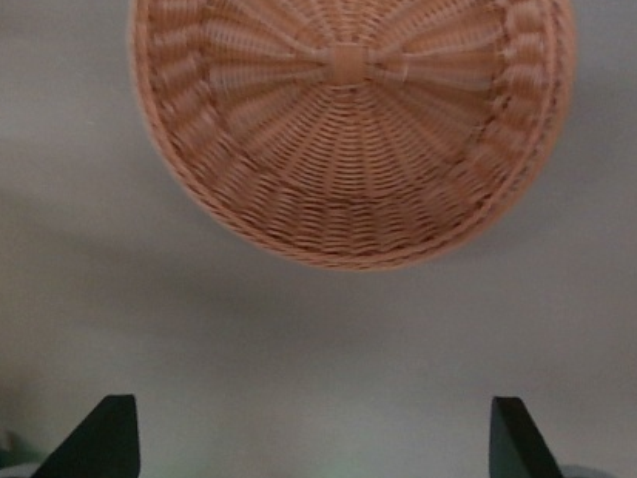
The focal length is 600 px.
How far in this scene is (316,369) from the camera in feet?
1.869

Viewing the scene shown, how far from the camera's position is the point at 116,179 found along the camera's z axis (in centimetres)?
51.7

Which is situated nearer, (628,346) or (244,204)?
(244,204)

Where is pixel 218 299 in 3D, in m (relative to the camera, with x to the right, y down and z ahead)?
(-0.090, 0.055, 0.554)

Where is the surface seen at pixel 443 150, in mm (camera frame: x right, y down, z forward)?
(94, -67, 442)

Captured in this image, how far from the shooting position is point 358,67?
42.5cm

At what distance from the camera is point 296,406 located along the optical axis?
0.594 meters

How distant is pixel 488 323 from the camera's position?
0.517 m

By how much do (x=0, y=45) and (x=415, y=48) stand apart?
1.066 feet

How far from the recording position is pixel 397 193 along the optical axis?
46.2 cm

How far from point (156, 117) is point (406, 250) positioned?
202 millimetres

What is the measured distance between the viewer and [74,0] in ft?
1.491

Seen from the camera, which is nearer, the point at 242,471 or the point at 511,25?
the point at 511,25

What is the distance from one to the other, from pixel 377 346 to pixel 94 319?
10.60 inches

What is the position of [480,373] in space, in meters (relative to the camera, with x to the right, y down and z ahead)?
(0.148, 0.123, 0.542)

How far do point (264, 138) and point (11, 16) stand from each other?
0.215 meters

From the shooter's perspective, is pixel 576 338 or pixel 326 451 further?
pixel 326 451

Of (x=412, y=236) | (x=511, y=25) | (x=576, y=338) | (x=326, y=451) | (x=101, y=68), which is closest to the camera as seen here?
(x=511, y=25)

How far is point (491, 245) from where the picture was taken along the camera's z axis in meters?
0.484

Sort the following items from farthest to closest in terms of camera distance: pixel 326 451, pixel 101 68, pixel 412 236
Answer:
pixel 326 451
pixel 101 68
pixel 412 236

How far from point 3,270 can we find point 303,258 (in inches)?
12.11

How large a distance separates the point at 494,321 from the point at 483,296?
2.7 centimetres

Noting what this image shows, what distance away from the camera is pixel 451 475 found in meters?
0.600
